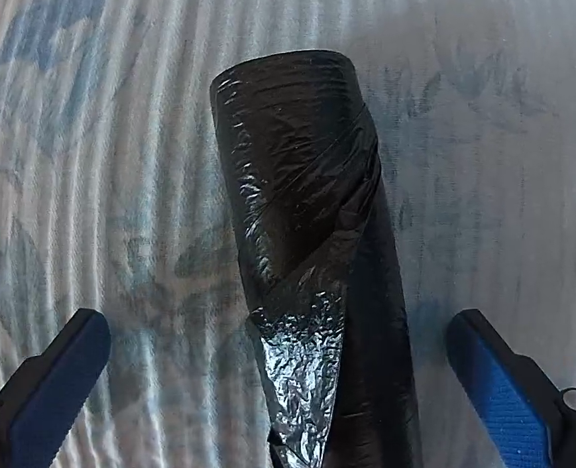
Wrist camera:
### Depth to the spot at pixel (315, 457), please. Give it in centimetres. Digits only.
7.9

### So how far away from us is the spot at pixel (435, 459) in this picture? Give it in centimetres. Digits only.
11.2

### Is the spot at pixel (382, 419) farther from the camera than the spot at pixel (508, 229), or is it the other way around?
spot at pixel (508, 229)

### Range to the spot at pixel (117, 101)? Give it in centimetres. Digits only.
10.5

### Range to the spot at pixel (352, 232)? Give it in centimetres. Digits only.
7.9

### Tell me the distance from the camera to the spot at pixel (429, 67). Give it in centimetres. Digits only.
10.5

